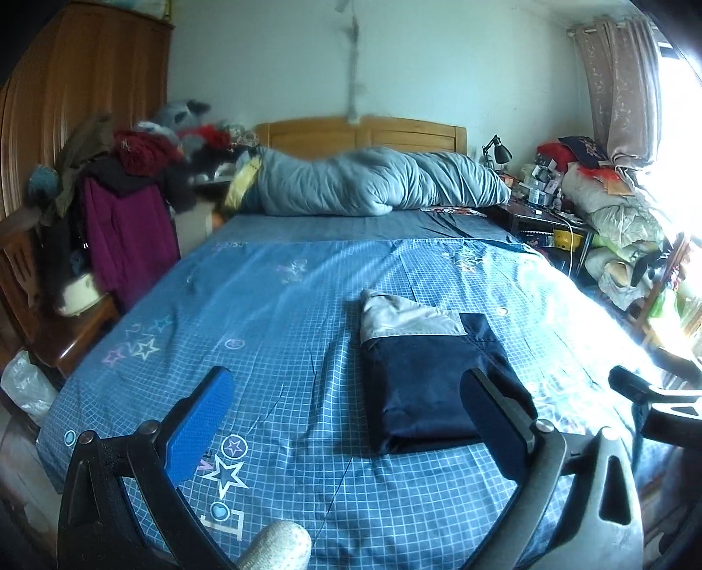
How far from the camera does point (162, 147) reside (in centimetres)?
100.2

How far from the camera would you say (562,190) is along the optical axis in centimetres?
138.9

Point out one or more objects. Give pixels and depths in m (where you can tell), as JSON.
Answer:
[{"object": "blue checked bedsheet", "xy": [285, 316], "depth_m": 0.622}, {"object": "grey band", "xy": [410, 319]}, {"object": "wooden headboard", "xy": [360, 132], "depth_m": 1.665}, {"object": "rolled grey duvet", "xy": [377, 182], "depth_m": 1.228}]

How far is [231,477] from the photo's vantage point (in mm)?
288

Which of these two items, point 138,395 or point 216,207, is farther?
point 216,207

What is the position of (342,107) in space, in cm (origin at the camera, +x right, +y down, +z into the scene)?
(-4.4, -134.4, 160.9)

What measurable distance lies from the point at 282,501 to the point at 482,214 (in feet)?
5.306

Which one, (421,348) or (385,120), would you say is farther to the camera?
(385,120)

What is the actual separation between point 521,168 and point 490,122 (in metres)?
0.458

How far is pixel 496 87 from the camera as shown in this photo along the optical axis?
1412mm

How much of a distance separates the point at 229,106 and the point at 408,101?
1.337m

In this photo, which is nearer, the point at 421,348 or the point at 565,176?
the point at 421,348

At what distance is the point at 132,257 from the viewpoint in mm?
893

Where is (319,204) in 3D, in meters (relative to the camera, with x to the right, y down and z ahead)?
(-0.146, -0.451, 1.298)

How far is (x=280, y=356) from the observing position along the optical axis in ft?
1.676

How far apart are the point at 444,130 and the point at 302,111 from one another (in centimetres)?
104.3

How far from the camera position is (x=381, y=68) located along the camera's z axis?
56.34 inches

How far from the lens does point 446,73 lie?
1410 mm
